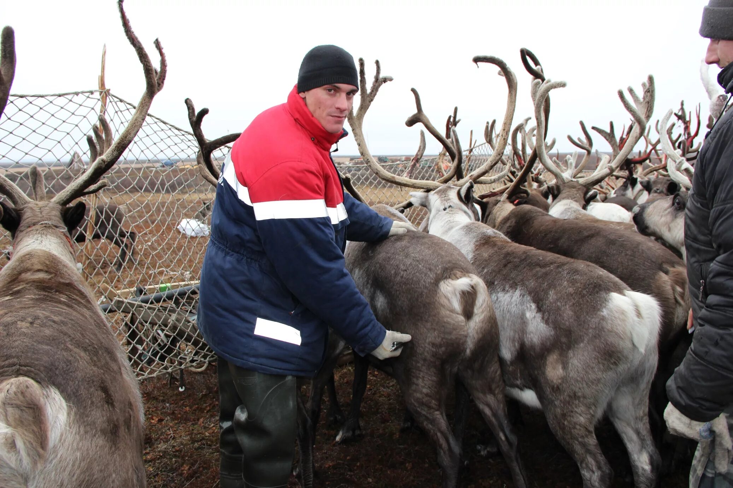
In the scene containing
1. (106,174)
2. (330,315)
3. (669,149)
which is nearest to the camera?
(330,315)

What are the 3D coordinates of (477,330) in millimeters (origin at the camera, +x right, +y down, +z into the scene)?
(568, 443, 2453)

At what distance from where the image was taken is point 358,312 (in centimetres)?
191

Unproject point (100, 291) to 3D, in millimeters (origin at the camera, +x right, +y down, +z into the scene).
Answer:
(-2085, 376, 3770)

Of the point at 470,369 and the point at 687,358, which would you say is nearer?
the point at 687,358

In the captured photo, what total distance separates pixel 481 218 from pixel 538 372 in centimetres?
320

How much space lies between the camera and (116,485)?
5.56 ft

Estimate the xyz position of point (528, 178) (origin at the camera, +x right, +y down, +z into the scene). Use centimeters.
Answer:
(273, -111, 810)

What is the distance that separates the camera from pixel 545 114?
5.05 m

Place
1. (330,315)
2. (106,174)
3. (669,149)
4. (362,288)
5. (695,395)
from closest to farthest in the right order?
1. (695,395)
2. (330,315)
3. (362,288)
4. (106,174)
5. (669,149)

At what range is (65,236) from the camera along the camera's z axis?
2.89m

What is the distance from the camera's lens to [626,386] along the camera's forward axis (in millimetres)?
2414

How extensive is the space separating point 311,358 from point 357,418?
1.67 m

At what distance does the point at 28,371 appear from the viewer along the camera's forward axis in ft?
5.26

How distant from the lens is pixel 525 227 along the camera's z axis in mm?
4273

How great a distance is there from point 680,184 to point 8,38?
5203 millimetres

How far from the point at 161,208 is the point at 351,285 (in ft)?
10.1

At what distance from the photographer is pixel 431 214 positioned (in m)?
4.10

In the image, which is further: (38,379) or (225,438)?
(225,438)

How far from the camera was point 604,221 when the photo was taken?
4.04 meters

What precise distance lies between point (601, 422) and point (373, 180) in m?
5.74

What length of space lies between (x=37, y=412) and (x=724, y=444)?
84.4 inches

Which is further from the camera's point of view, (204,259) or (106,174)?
(106,174)
